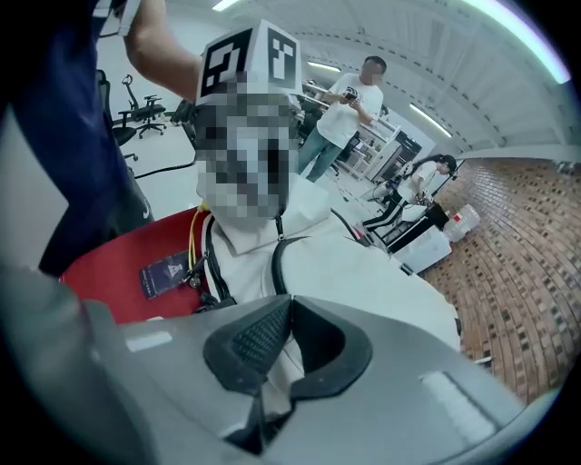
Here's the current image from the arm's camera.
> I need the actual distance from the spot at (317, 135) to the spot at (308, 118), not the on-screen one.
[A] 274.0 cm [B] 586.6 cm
[A]
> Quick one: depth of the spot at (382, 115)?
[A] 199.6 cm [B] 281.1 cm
[B]
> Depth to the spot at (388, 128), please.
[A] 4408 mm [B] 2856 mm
[B]
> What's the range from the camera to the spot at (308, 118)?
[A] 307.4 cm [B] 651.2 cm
[A]
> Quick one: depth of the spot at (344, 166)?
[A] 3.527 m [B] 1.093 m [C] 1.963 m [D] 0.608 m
[A]
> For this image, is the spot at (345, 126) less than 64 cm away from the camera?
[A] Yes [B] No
[B]
